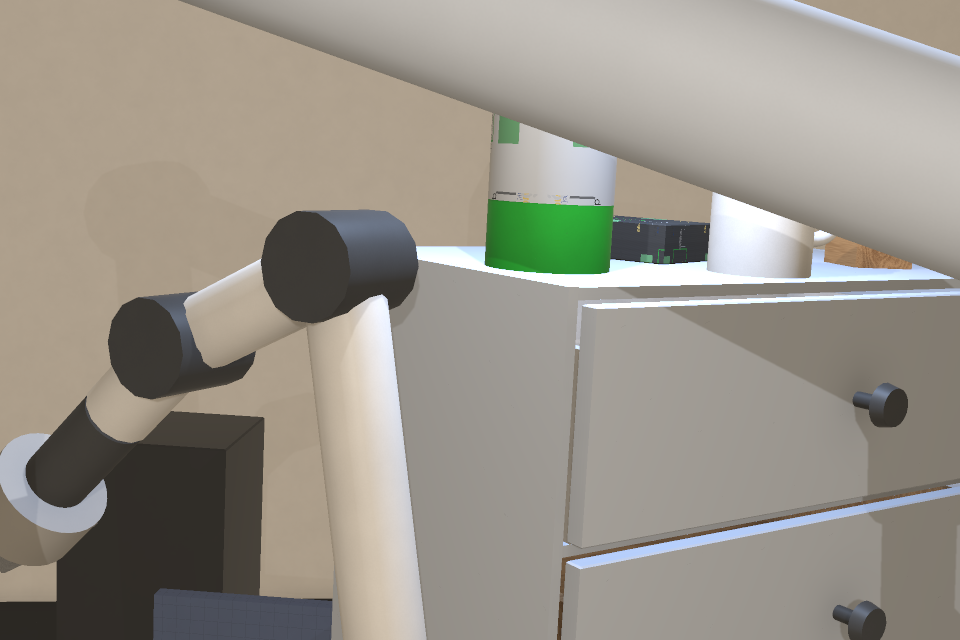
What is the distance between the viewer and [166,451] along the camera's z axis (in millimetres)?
2804

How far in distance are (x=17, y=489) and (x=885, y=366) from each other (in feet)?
1.782

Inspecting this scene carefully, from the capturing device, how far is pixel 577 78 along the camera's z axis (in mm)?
349

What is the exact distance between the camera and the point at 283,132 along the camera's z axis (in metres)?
3.530

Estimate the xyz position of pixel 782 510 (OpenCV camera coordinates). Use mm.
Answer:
(182, 115, 730)

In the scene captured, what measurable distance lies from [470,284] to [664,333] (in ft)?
0.385

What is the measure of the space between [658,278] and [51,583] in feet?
10.848

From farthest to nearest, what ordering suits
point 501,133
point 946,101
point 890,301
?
point 890,301, point 501,133, point 946,101

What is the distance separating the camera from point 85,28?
11.159 feet

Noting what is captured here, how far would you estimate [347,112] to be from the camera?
3.552 meters

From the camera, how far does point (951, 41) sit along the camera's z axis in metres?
3.830

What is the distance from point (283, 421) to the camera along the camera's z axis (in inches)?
143.61

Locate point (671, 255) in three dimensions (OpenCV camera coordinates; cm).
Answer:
(12.8, -4.3, 81.3)

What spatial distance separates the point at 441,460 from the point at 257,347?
138 millimetres

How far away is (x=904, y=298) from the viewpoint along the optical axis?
770mm

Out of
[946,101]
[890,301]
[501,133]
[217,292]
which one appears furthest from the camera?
[890,301]

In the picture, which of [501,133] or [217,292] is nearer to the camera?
[217,292]

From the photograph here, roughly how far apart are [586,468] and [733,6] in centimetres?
33.4

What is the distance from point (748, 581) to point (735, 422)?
10.1 centimetres

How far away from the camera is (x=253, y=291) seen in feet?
2.084

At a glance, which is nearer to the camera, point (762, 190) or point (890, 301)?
point (762, 190)

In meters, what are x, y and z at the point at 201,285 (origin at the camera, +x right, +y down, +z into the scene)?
(-0.816, -0.101, 3.552)

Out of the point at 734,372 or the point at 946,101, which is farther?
the point at 734,372
